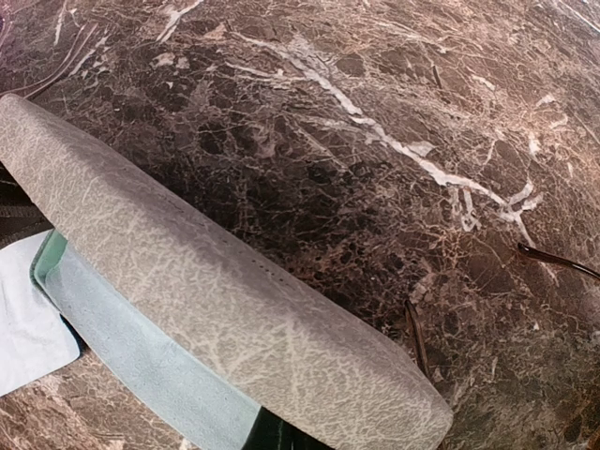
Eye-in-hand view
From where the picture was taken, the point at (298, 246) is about 0.140 m away.
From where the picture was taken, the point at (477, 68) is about 0.155 m away.
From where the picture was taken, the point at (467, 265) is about 0.134 m away.
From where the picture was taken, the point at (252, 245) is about 0.141 m away.
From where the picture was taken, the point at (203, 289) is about 0.054 m away.
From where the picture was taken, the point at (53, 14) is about 0.195 m away.
